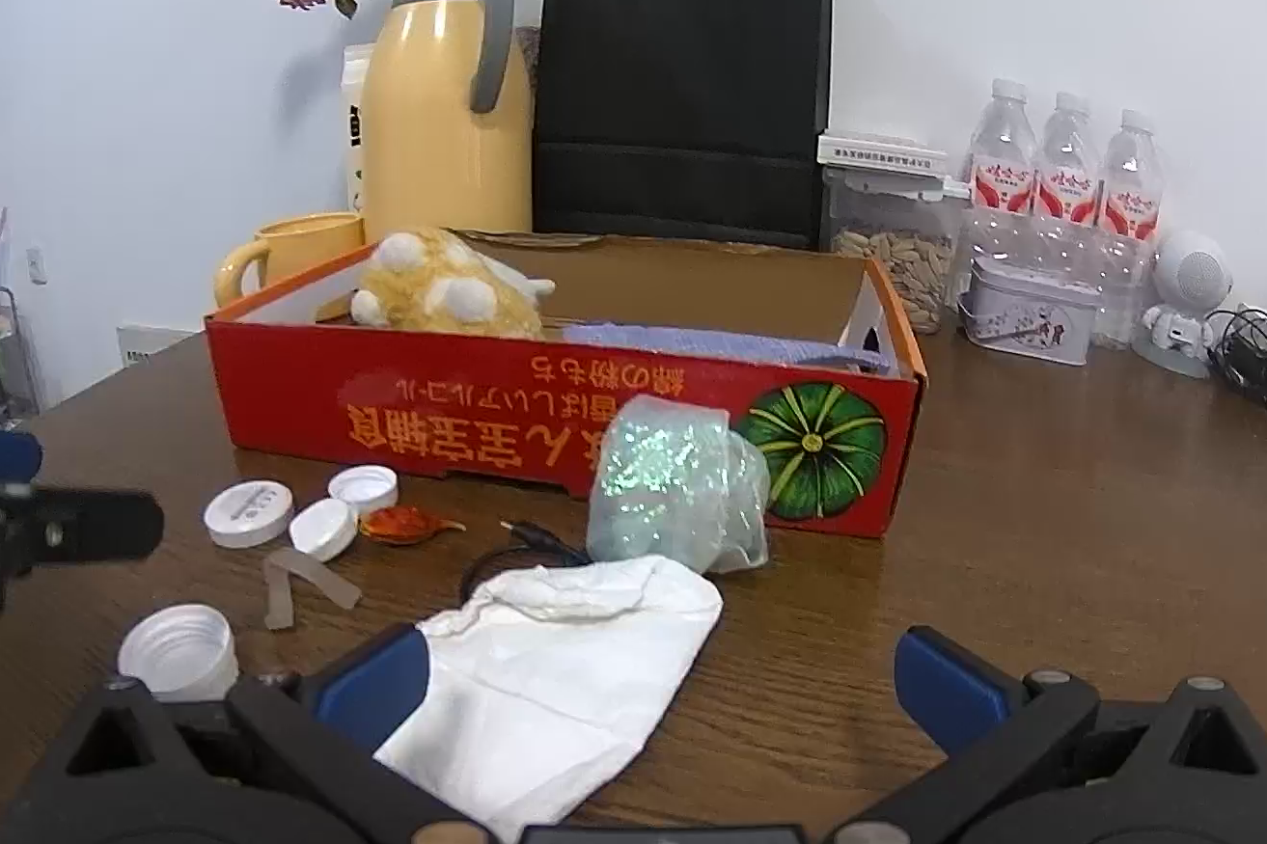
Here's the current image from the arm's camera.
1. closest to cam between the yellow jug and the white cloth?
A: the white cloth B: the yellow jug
A
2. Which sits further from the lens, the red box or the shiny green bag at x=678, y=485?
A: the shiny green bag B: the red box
B
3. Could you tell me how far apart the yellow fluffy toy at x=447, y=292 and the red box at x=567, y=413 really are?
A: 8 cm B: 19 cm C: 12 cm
A
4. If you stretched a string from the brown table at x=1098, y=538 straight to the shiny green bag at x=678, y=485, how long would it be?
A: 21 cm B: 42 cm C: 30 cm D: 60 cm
A
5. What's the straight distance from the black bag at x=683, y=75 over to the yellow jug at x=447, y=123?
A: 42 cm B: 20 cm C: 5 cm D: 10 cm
B
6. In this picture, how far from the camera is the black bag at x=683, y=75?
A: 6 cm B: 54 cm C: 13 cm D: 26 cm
B
